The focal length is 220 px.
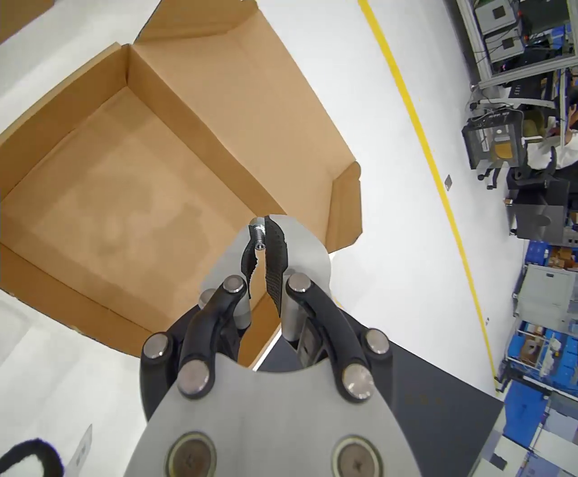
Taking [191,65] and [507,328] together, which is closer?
[191,65]

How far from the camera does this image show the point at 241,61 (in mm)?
306

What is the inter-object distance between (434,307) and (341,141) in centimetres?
255.9

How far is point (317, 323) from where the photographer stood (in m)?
0.075

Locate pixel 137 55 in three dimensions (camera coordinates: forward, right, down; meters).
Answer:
(0.181, -0.124, -0.155)

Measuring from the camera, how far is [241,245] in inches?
4.38

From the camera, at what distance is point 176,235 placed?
27.1 centimetres

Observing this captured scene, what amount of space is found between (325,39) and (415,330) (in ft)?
8.283

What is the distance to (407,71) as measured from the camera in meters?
1.536

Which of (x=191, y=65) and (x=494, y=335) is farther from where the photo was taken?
(x=494, y=335)

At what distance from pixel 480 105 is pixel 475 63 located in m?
0.476

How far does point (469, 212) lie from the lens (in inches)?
93.07

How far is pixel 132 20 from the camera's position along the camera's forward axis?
8.79 inches

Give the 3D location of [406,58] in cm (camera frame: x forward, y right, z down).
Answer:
(151.6, 96.4, -129.9)

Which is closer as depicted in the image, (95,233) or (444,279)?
(95,233)

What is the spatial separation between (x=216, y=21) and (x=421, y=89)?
206.7 centimetres

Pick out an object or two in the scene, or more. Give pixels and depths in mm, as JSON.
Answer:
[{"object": "small threaded bolt", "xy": [258, 236], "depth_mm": 123}]

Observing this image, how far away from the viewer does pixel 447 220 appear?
2.095 metres
